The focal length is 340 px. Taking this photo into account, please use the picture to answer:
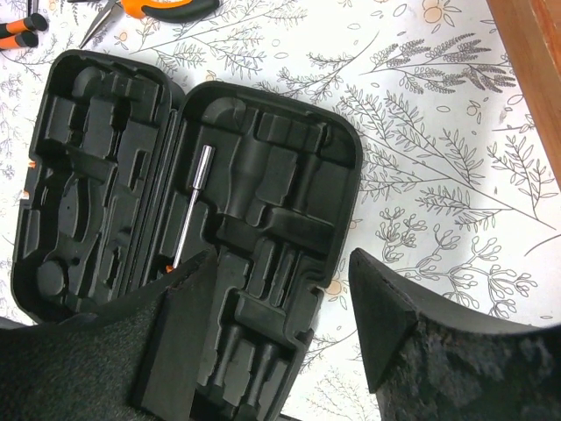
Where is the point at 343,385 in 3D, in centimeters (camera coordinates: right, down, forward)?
(4.3, 12.4, 24.7)

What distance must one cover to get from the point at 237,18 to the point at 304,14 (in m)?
0.056

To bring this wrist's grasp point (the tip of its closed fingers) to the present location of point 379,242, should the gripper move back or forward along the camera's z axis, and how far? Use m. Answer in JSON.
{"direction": "forward", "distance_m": 0.086}

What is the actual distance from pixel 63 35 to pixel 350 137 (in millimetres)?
319

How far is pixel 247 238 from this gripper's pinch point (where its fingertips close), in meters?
0.105

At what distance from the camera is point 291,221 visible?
0.769ft

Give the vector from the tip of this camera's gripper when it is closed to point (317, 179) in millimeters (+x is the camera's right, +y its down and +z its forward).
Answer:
(23, -41, 72)

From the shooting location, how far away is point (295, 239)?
0.238m

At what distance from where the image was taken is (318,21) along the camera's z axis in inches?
9.68

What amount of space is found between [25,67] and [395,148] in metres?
0.394

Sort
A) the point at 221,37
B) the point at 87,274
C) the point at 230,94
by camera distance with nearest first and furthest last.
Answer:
the point at 230,94
the point at 221,37
the point at 87,274

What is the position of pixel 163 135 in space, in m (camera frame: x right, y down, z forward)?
(-0.091, -0.060, 0.260)

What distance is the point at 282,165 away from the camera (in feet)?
0.761

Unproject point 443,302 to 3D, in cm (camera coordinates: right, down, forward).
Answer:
(4.1, 2.2, 8.8)

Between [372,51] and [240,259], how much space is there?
170 millimetres

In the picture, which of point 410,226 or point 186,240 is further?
point 186,240

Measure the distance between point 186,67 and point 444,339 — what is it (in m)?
0.293

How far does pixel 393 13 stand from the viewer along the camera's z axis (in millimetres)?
227

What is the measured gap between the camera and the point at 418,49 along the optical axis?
0.729ft

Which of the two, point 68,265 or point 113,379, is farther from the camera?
point 68,265

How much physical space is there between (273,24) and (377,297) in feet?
0.761

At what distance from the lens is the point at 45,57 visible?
0.353 m

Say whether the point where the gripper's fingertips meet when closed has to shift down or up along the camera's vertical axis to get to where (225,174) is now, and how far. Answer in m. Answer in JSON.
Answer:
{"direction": "up", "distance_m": 0.048}

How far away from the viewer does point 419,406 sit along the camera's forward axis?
0.075 meters

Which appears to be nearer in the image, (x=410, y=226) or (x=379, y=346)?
(x=379, y=346)

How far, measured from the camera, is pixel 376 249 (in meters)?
0.236

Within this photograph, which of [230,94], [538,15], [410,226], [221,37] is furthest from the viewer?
[221,37]
